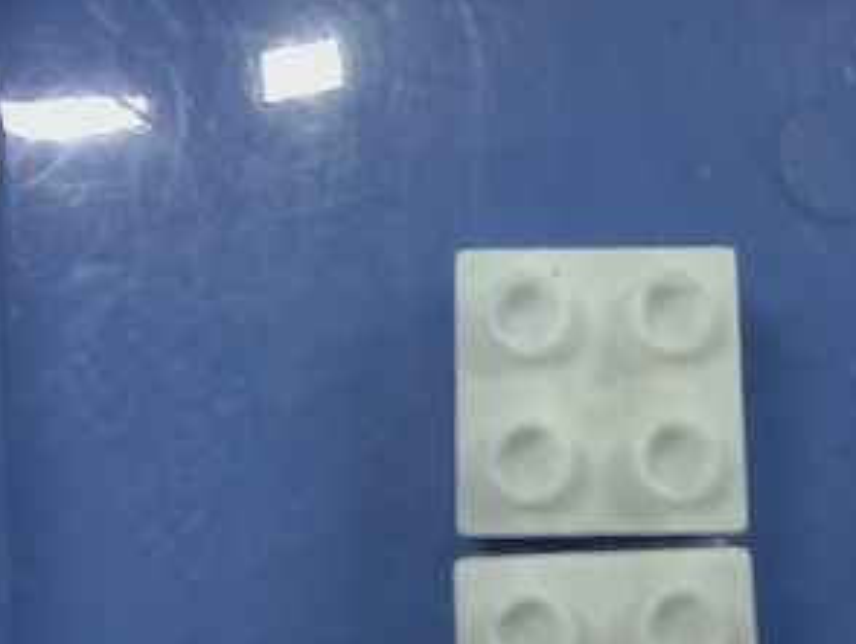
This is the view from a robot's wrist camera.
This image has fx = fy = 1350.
[request] Tell me the width of the block at 601,423 in the real world.
[reply] 1.2 inches
